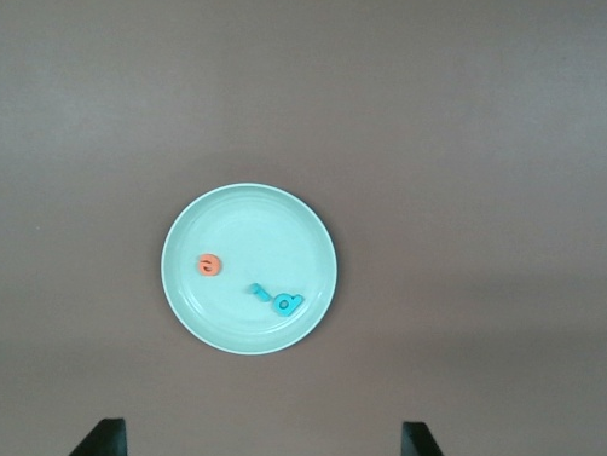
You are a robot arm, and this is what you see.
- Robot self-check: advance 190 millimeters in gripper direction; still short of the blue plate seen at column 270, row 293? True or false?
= true
